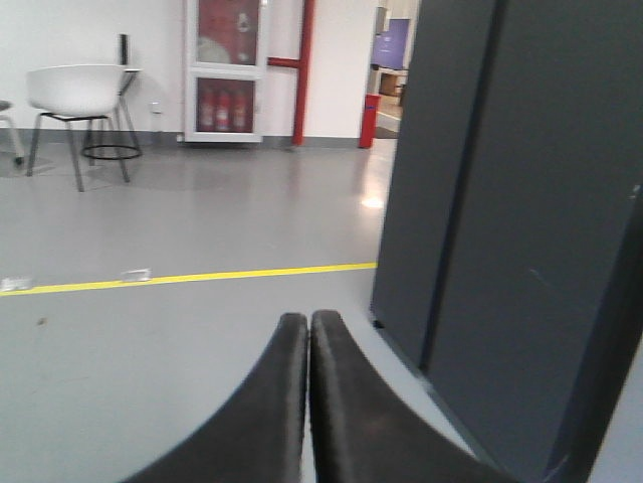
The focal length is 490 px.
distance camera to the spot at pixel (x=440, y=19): 5 feet.
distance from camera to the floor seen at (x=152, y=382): 5 feet.
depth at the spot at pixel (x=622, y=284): 3 feet.
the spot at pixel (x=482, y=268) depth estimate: 4 feet.
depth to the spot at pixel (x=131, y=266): 7 feet.
